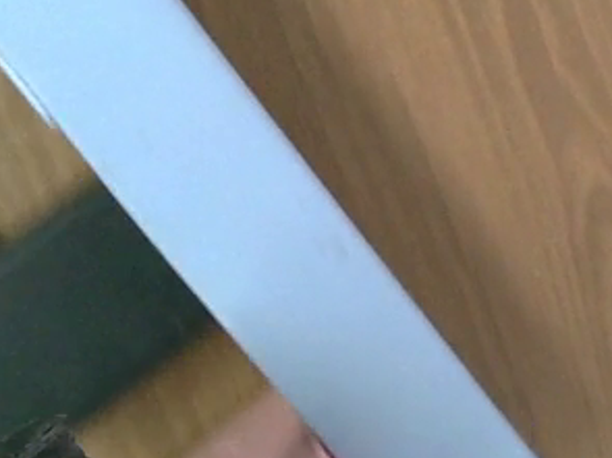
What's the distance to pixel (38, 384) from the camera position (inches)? approximately 6.6 inches
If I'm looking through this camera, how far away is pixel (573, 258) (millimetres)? approximately 194 millimetres
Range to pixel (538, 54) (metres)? approximately 0.188 metres
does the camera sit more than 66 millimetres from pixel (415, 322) yes
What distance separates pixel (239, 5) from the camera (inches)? approximately 7.0 inches
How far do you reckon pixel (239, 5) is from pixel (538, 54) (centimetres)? approximately 7.1 centimetres
